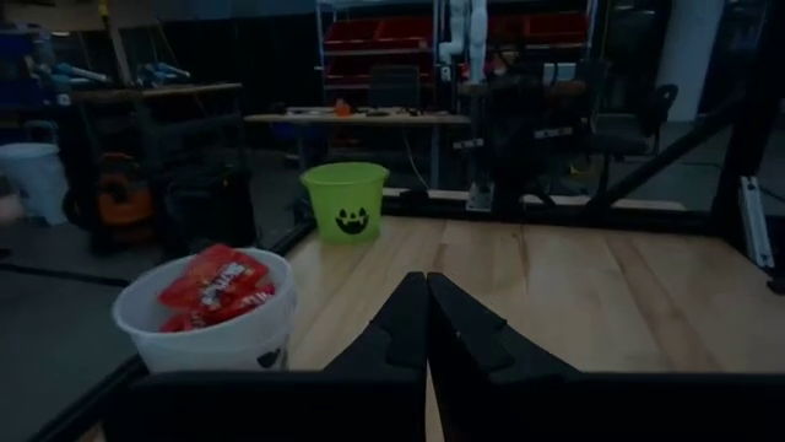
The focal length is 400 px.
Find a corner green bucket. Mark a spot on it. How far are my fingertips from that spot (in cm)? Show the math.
Where the fingertips would meet: at (432, 294), depth ≈ 11.0 cm
Corner green bucket: at (345, 184), depth ≈ 65.6 cm
Ahead = object depth − fingertip depth = 65.6 − 11.0 = 54.6 cm
Right of the fingertips ≈ -9.3 cm
Down from the fingertips ≈ -8.5 cm
Straight-line distance = √(ahead² + right² + down²) = √(54.6² + (-9.3)² + (-8.5)²) = 56.0 cm
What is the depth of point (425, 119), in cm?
273.6
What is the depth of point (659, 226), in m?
0.697
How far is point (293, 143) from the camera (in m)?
3.899
